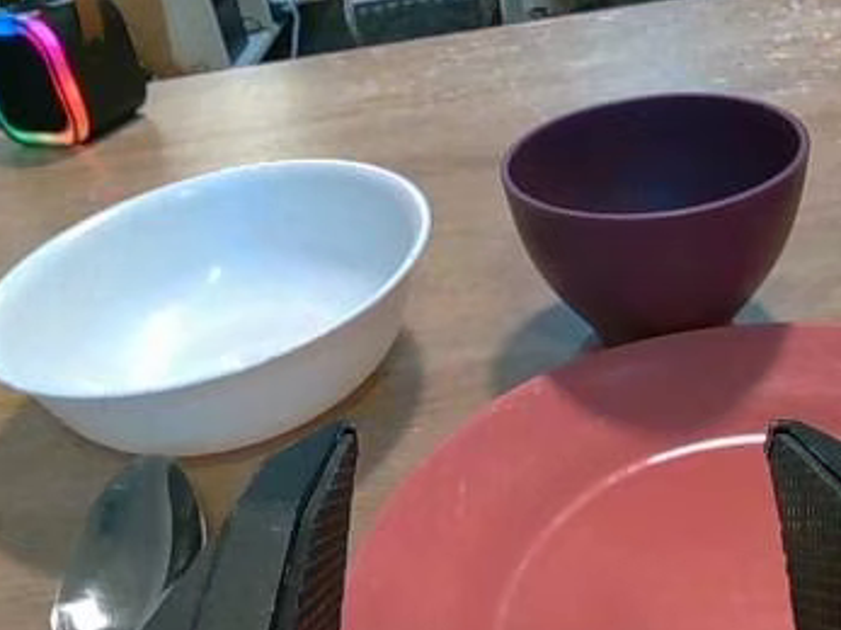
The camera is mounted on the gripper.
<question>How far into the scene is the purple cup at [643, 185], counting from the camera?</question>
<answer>36 cm</answer>
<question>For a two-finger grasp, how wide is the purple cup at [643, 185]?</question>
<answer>8 cm</answer>
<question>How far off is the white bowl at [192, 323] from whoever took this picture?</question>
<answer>38 cm</answer>
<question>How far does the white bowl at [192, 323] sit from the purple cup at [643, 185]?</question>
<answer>18 cm</answer>
